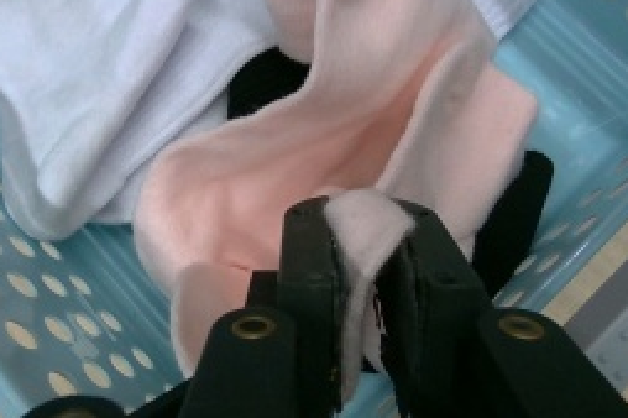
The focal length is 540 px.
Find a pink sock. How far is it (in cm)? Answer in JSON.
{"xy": [406, 117], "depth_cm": 12.4}
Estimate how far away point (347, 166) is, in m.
0.134
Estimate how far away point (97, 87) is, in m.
0.167
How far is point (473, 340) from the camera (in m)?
0.071
